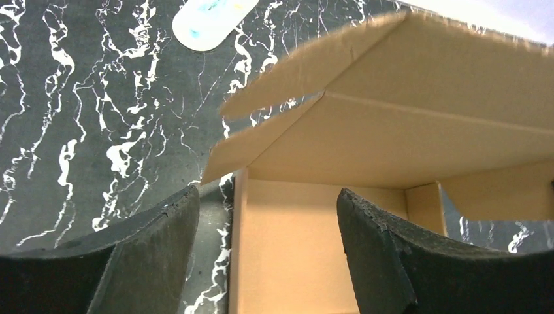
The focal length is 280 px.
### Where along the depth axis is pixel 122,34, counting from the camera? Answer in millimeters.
361 millimeters

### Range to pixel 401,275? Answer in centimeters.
7.6 centimeters

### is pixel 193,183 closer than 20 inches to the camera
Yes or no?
Yes

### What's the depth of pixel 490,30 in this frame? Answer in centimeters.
58.3 centimeters

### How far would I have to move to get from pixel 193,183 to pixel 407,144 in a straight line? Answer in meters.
0.237 meters

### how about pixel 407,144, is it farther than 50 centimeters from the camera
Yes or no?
No

